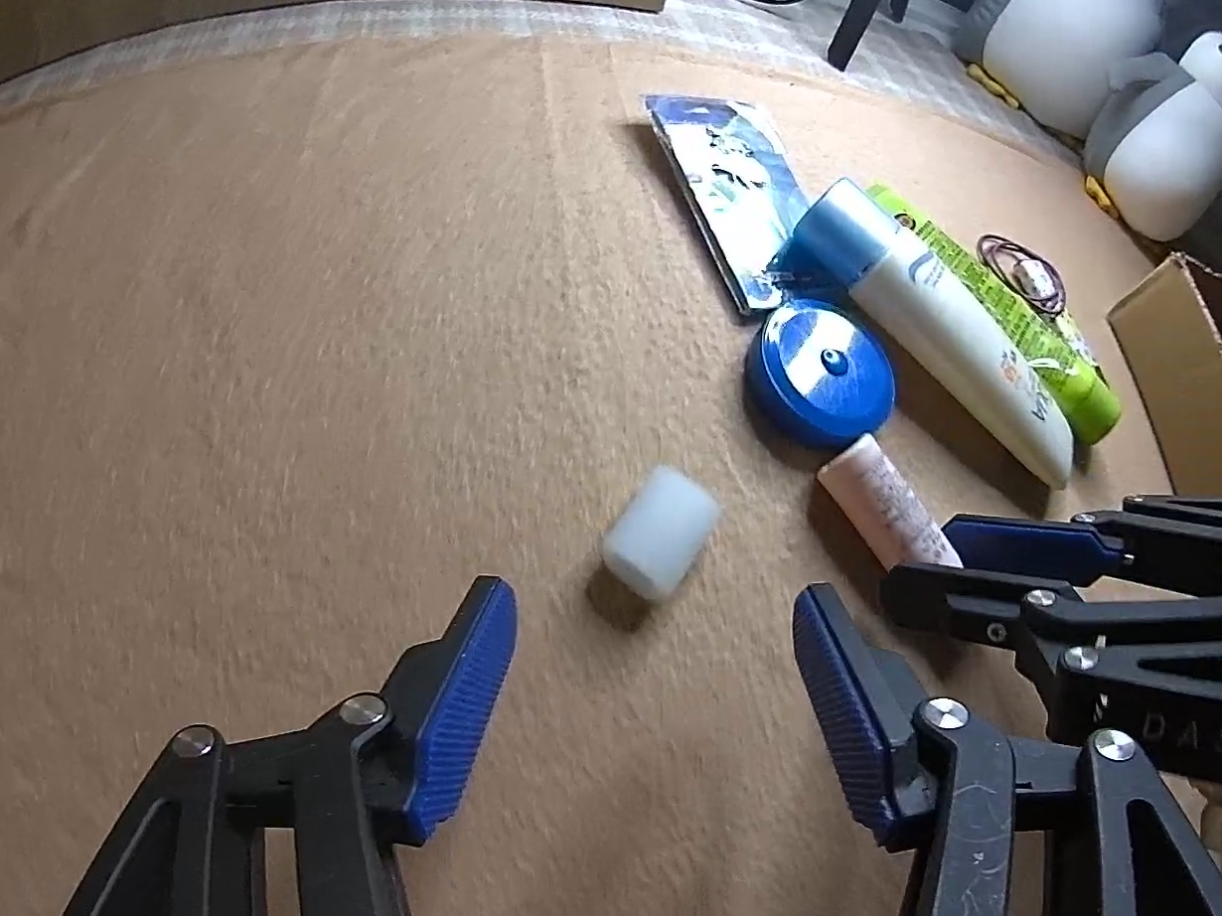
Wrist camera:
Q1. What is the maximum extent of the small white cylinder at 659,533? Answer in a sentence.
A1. The longest visible dimension of the small white cylinder at 659,533 is 1.2 in.

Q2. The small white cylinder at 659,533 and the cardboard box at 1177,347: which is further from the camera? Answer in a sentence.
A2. Of the small white cylinder at 659,533 and the cardboard box at 1177,347, the one with the larger depth is the cardboard box.

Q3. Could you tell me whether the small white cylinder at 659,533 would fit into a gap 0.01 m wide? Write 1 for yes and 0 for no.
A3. 0

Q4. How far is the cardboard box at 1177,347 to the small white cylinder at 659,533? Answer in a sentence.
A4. The estimated distance from the small white cylinder at 659,533 to the cardboard box at 1177,347 is 12.3 in.

